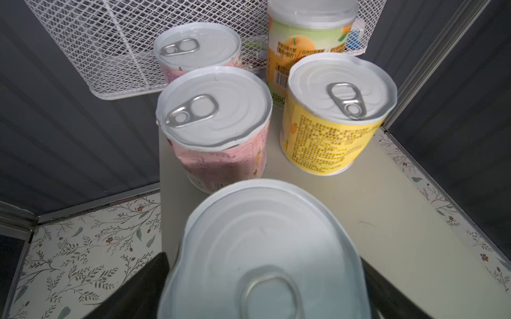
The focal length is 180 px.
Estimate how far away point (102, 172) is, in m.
0.469
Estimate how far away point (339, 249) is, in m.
0.074
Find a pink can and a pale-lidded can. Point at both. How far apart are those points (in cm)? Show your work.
Pink can: pixel (194, 45), depth ≈ 15.7 cm
Pale-lidded can: pixel (341, 91), depth ≈ 12.7 cm
Difference across the image ≈ 12.4 cm
Depth difference = 15.7 − 12.7 = 3.0 cm
Total distance = √(difference across the image² + depth difference²) = √(12.4² + 3.0²) = 12.8 cm
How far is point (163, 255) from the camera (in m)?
0.092
